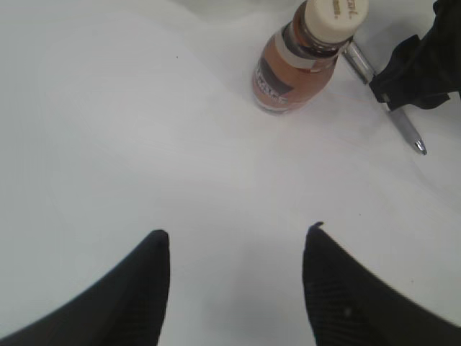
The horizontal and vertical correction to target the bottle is 4 cm to the right and 4 cm up.
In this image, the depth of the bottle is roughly 24 cm.
